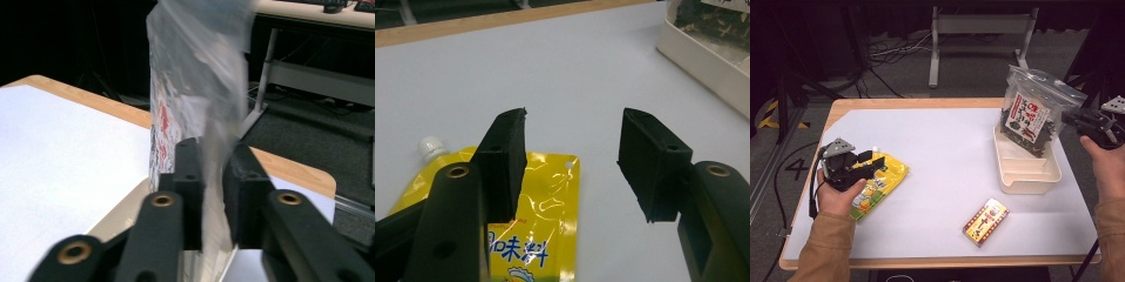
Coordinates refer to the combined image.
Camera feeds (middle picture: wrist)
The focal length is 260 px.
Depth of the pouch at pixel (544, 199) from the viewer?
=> 21.7 centimeters
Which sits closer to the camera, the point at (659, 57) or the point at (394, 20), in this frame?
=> the point at (659, 57)
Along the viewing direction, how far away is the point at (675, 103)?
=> 35.2 centimeters
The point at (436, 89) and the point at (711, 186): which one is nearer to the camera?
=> the point at (711, 186)
